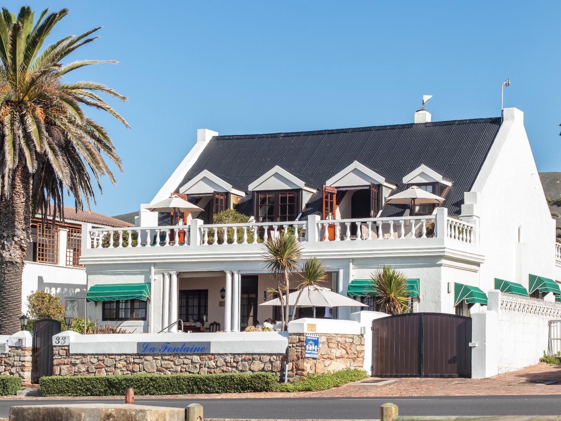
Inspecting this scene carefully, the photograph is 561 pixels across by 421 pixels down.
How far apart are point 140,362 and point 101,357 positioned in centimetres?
147

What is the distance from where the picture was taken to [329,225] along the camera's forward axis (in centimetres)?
3422

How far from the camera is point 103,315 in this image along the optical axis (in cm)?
3667

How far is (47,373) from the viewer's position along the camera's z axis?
1177 inches

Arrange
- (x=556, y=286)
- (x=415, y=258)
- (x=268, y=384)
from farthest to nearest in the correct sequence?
(x=556, y=286) → (x=415, y=258) → (x=268, y=384)

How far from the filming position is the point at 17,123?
101 ft

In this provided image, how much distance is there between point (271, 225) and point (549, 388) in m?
14.5

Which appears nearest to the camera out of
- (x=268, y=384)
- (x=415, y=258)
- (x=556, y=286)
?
(x=268, y=384)

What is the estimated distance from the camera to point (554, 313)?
1243 inches

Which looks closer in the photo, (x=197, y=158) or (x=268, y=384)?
(x=268, y=384)

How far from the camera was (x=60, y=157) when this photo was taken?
3138 centimetres

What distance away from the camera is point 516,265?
123 ft

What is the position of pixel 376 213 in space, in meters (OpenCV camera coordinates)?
(3.75, 0.10, 35.43)

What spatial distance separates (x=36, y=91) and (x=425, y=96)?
59.9ft

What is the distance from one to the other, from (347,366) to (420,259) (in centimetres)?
633

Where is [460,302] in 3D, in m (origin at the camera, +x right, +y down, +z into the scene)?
(6.49, 3.31, 32.81)

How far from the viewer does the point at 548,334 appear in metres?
30.9

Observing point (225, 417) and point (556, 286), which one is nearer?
point (225, 417)

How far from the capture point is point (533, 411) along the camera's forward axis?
1740 centimetres

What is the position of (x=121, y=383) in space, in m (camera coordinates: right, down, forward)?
(-4.71, 5.10, 26.87)

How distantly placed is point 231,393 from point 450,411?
9.04 m

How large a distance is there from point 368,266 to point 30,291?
53.9ft

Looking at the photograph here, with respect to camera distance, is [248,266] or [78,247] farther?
[78,247]
